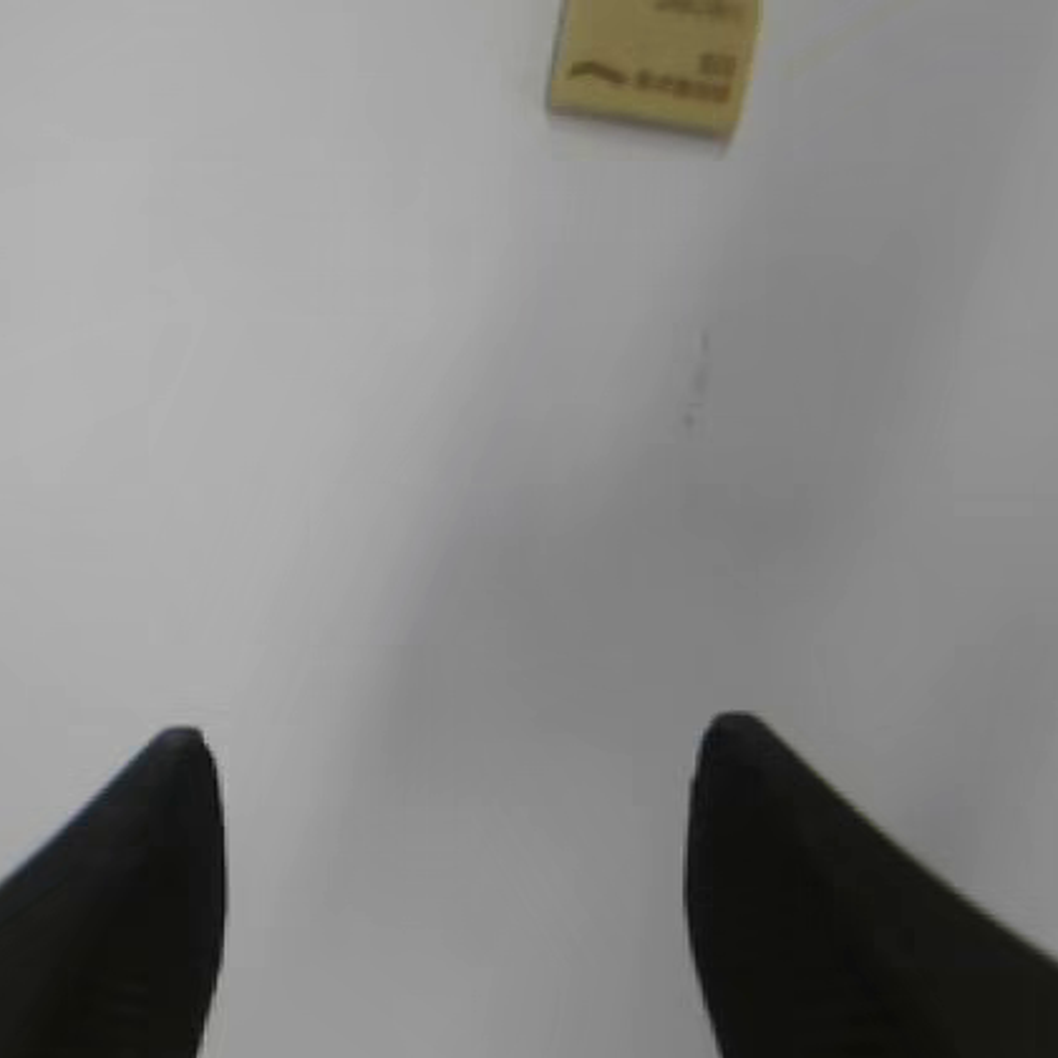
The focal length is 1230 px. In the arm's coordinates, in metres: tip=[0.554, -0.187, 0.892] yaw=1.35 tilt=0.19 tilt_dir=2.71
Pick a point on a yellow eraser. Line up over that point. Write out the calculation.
Yellow eraser: at (641, 61)
Spot straight below the gripper: (427, 552)
Offset right in the image ≈ 0.036 m
Offset up in the image ≈ 0.086 m
Image right, in the arm's axes = (cos(yaw), sin(yaw)) = (cos(1.35), sin(1.35)) = (0.219, 0.976)
Image up, in the arm's axes = (-sin(yaw), cos(yaw)) = (-0.976, 0.219)
Move = offset right × image right + offset up × image up = 0.036 × (0.219, 0.976) + 0.086 × (-0.976, 0.219) = (-0.076, 0.054) m
Goal = tip + move = (0.554, -0.187) + (-0.076, 0.054) = (0.478, -0.133) m
Distance to move = √((-0.076)² + 0.054²) = 0.093 m
Already lined up (within 0.02 m)? 0.093 ≥ 0.02, so no
